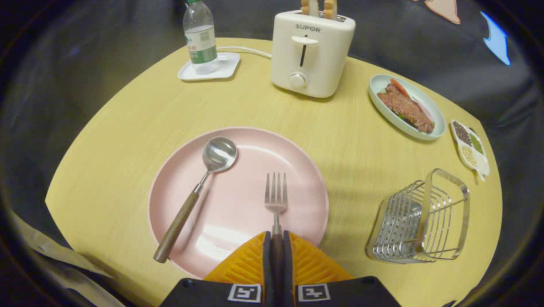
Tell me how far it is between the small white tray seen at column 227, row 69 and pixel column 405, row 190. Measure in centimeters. 45.8
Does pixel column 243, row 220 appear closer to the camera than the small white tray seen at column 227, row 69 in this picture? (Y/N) Y
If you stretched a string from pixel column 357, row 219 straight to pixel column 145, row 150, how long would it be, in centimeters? 35.3
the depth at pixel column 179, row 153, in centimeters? 23.6
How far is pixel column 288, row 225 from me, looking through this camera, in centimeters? 20.2
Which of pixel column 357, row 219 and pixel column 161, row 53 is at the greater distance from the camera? pixel column 161, row 53
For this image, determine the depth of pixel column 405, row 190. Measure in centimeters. 17.9
